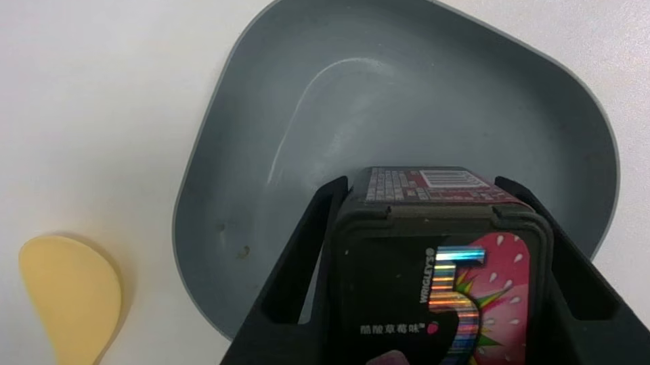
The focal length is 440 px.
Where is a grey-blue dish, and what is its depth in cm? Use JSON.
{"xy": [373, 79], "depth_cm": 15.5}
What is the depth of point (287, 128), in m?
0.160
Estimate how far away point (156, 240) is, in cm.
17.8
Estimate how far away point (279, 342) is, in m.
0.083
